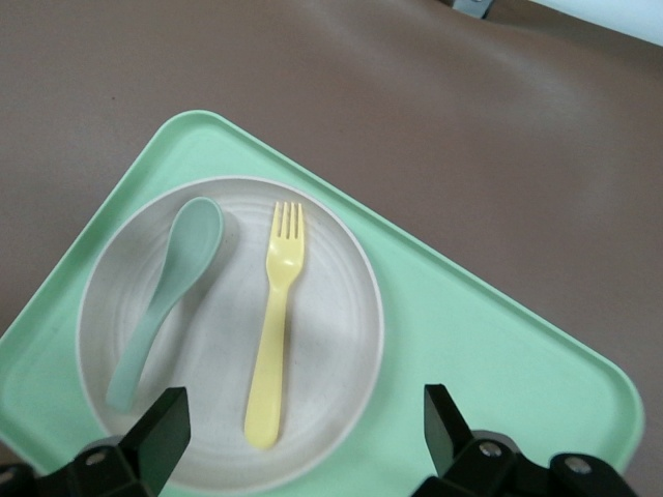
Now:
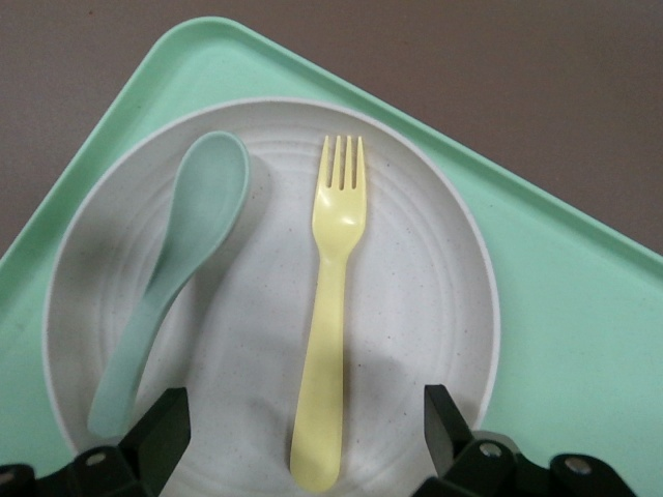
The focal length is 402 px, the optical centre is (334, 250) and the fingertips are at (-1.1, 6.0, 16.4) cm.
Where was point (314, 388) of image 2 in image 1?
[262, 378]
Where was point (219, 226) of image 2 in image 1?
[201, 262]
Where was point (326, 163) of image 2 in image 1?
[277, 219]
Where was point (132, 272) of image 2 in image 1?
[138, 293]
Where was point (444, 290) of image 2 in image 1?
[355, 311]
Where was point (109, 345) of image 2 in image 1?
[121, 344]
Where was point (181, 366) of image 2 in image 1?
[172, 359]
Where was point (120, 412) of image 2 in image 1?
[128, 392]
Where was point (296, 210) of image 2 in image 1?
[256, 251]
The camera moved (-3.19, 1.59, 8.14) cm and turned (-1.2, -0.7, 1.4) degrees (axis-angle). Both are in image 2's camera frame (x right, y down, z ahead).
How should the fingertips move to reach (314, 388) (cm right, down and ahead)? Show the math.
Same point in image 1: (262, 378)
Lens distortion: small
Without the rotation = (262, 378) rotated by (1.2, 0.7, -1.4) degrees = (271, 370)
Disparity in x = 271 - 314 = -43 px
Pixels from centre = 271 - 334 = -63 px
Depth = (focal length * move right - pixels from centre * move ahead) / disparity = (402 * (-3.19) - (-63) * 8.14) / (-43) = (-1282.38 - (-512.82)) / (-43) = -769.56 / (-43) = 17.9 cm
Right of the camera = (x - centre x) * depth / focal length = (314 - 334) * 17.9 / 402 = -0.9 cm
Down from the camera = (y - centre y) * depth / focal length = (388 - 250) * 17.9 / 402 = 6.1 cm
From the fingertips = (right, down, depth) - fingertips = (-0.9, 6.1, 17.9) - (-1.1, 6.0, 16.4) = (0.2, 0.1, 1.5) cm
Would closing now pinch that exact spot? maybe
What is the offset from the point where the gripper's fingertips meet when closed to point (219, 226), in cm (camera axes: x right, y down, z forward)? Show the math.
Same point in image 1: (201, 262)
Lens distortion: small
Without the rotation = (201, 262) rotated by (1.2, 0.7, -1.4) degrees = (207, 257)
Disparity in y = 257 - 226 = 31 px
Pixels from centre = 257 - 250 = 7 px
Depth = (focal length * move down - pixels from centre * move ahead) / disparity = (402 * 1.59 - 7 * 8.14) / 31 = (639.18 - 56.98) / 31 = 582.2 / 31 = 18.8 cm
Right of the camera = (x - centre x) * depth / focal length = (219 - 334) * 18.8 / 402 = -5.4 cm
Down from the camera = (y - centre y) * depth / focal length = (226 - 250) * 18.8 / 402 = -1.1 cm
From the fingertips = (right, down, depth) - fingertips = (-5.4, -1.1, 18.8) - (-1.1, 6.0, 16.4) = (-4.3, -7.1, 2.4) cm
Would closing now pinch that exact spot? no
